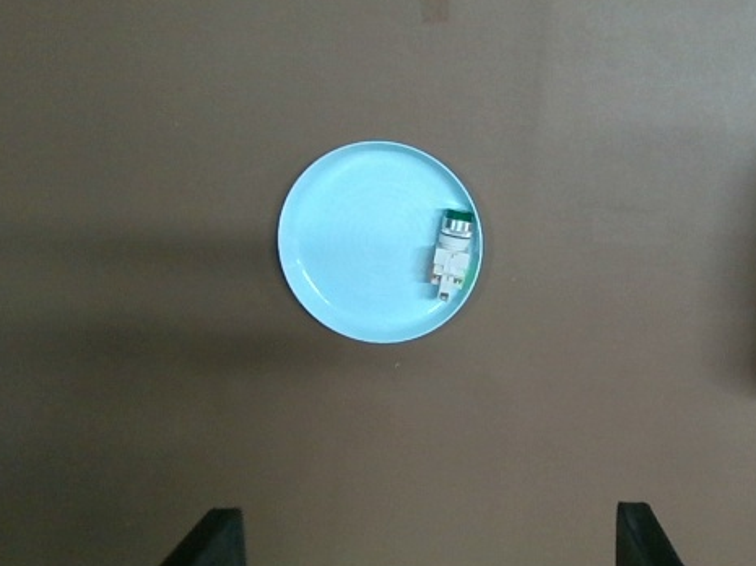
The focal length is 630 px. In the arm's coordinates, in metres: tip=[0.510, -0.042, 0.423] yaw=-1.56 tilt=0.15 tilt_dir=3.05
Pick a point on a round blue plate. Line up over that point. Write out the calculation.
Round blue plate: at (361, 217)
Going straight down, the gripper lands at: (468, 244)
Error right in the picture ≈ -0.098 m
Error up in the picture ≈ 0.023 m
Picture right, in the arm's axes = (cos(yaw), sin(yaw)) = (cos(-1.56), sin(-1.56)) = (0.011, -1.000)
Picture up, in the arm's axes = (-sin(yaw), cos(yaw)) = (1.000, 0.011)
Move = error right × picture right + error up × picture up = -0.098 × (0.011, -1.000) + 0.023 × (1.000, 0.011) = (0.022, 0.098) m
New position = tip + move = (0.510, -0.042) + (0.022, 0.098) = (0.532, 0.056) m
Length of the move = √(0.022² + 0.098²) = 0.100 m
Already lined up (within 0.02 m)? 0.100 ≥ 0.02, so no
